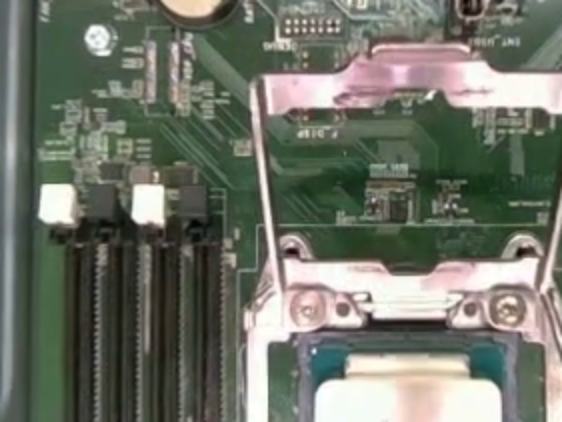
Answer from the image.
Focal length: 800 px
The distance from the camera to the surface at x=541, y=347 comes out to 18cm.
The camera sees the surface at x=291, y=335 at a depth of 19cm.
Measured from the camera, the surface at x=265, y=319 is 19cm away.
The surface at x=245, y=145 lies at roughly 19cm from the camera.
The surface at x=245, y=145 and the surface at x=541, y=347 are 9cm apart.
